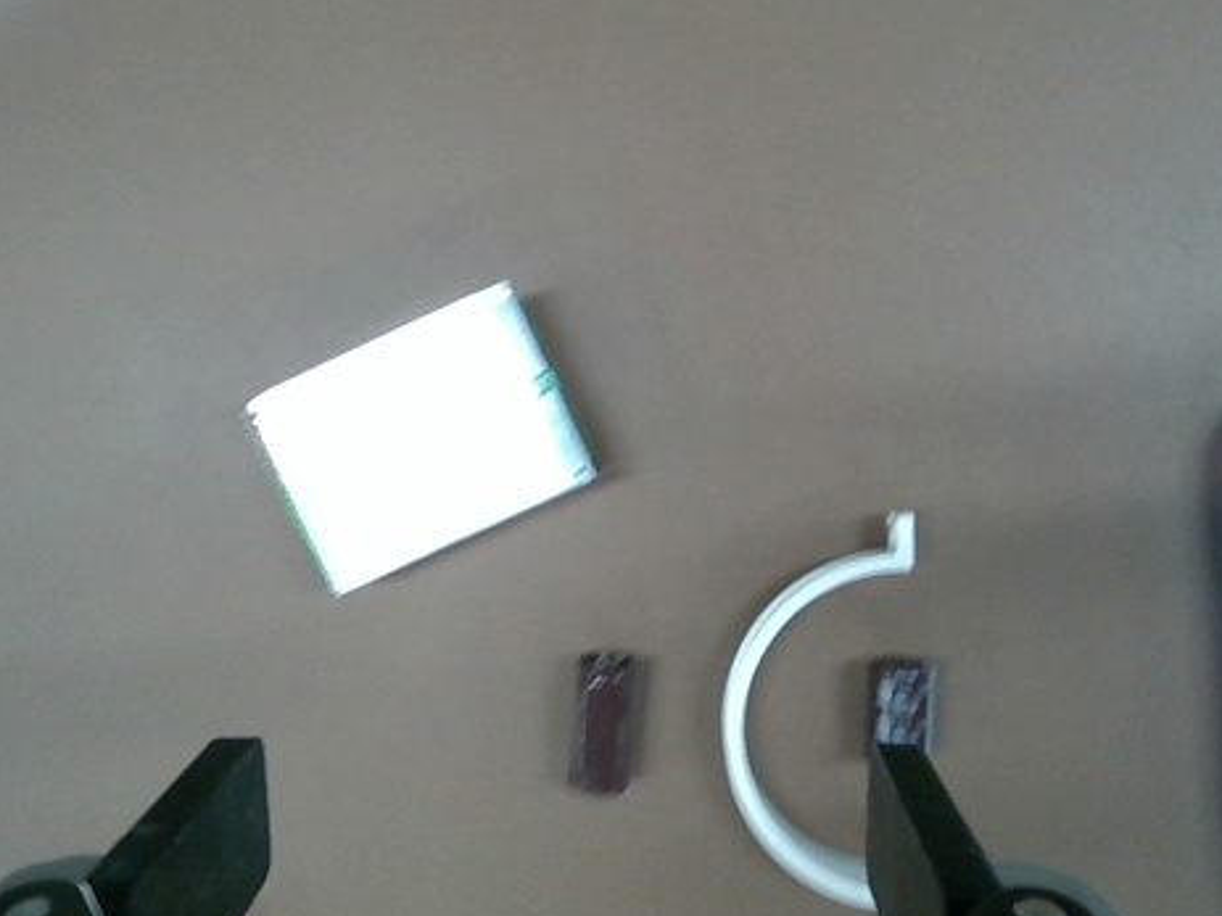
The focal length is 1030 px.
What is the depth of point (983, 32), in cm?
48.7
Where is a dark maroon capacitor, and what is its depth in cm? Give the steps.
Location: (608, 679)
Endpoints: (597, 793), (609, 654)
Size in the image = sqrt((609 - 597)^2 + (793 - 654)^2) = 140 px
Real size: about 6.5 cm
Distance = focal length * real size / size in the image = 1030 * 6.5 / 140 = 47.8 cm
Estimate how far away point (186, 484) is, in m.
0.508
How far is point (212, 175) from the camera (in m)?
0.505
